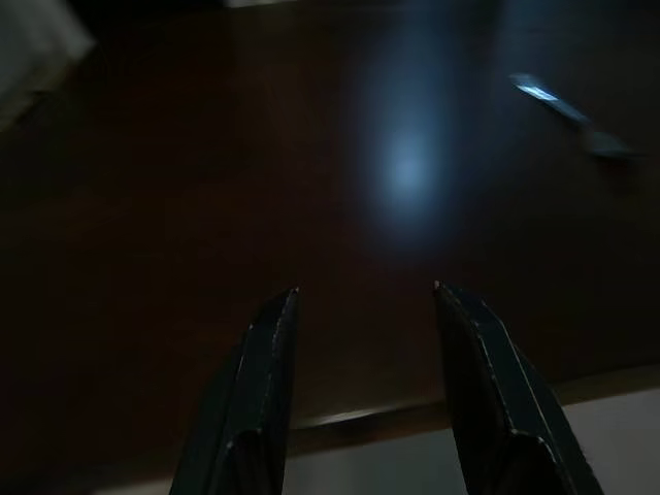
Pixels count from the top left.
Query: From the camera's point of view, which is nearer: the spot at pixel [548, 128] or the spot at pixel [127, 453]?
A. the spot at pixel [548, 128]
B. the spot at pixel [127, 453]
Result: B.
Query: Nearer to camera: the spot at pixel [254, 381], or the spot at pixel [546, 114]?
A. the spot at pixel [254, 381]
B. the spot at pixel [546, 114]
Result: A.
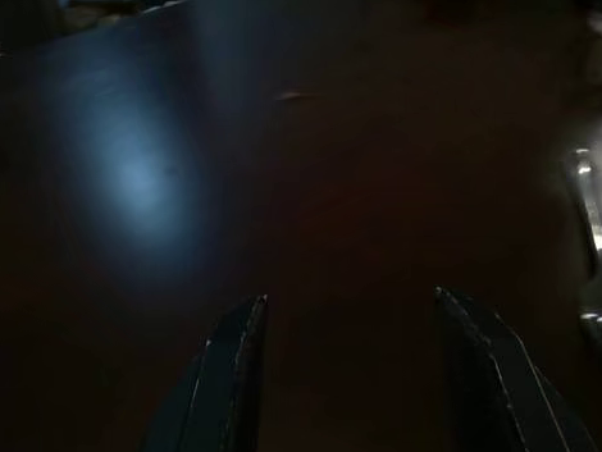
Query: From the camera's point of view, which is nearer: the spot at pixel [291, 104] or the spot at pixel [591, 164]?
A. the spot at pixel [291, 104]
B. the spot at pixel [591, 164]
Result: B.
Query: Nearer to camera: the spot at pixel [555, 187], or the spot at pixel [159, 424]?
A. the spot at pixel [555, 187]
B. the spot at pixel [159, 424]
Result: B.
